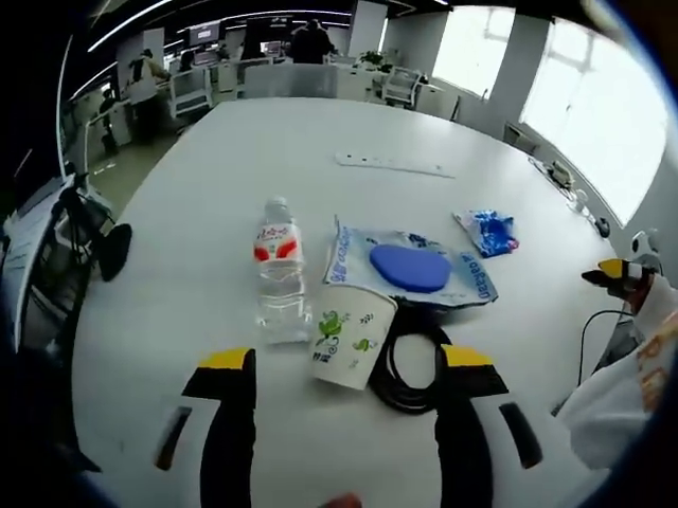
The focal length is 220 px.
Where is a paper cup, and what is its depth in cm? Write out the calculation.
Position in the image: (351, 336)
Opposite edges: (314, 323), (381, 348)
Size in pixels = √((381 - 314)² + (348 - 323)²) = 72 px
True size ≈ 5.9 cm
Distance from the camera = focal length × true size / size in pixels = 220 × 5.9 / 72 = 18.0 cm
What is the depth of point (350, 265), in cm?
25.7
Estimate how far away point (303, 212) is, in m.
0.328
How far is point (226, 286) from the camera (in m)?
0.234
